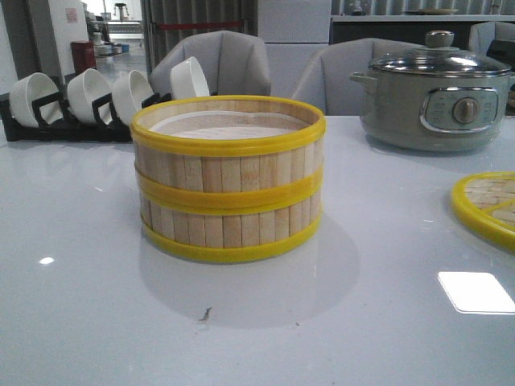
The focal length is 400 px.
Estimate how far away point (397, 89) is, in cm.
66.7
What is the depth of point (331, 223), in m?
0.48
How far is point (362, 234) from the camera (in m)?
0.46
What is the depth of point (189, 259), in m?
0.41
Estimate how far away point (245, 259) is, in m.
0.40
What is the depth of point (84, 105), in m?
0.75
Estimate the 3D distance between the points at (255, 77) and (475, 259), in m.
1.18
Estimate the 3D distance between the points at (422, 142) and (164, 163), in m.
0.47
